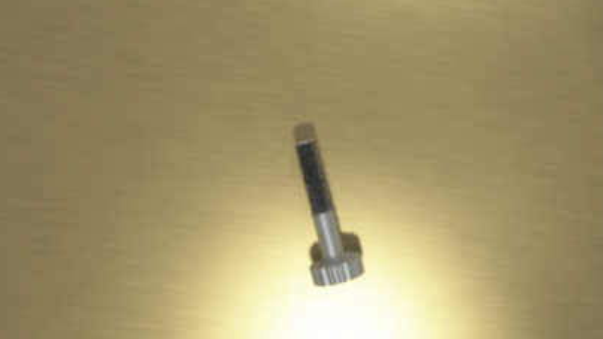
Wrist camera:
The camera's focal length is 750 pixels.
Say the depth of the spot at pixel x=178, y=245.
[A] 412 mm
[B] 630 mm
A
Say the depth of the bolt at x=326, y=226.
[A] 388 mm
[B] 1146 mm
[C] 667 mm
A
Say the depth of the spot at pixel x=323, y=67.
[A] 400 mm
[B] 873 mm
A
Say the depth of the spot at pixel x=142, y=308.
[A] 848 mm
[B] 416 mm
B
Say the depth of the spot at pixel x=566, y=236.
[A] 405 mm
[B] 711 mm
A
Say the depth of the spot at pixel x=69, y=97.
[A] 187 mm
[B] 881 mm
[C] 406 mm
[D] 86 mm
C
